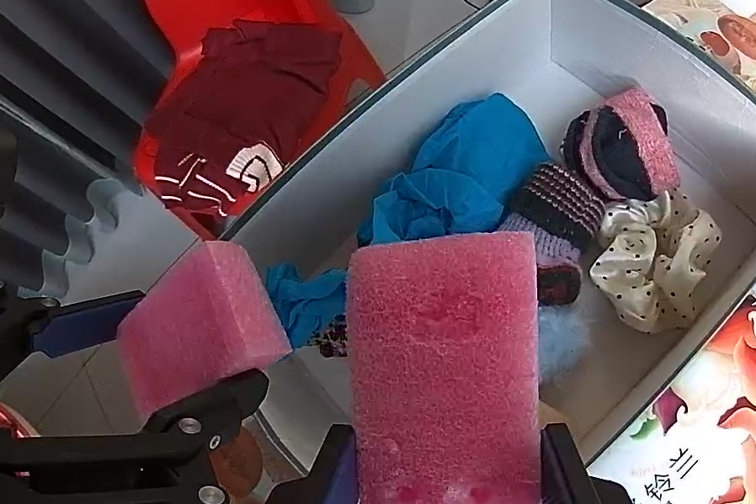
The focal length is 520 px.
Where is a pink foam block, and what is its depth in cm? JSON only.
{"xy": [442, 315], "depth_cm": 11.2}
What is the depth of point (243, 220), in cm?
25.5
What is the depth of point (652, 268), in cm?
28.2
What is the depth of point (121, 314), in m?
0.180
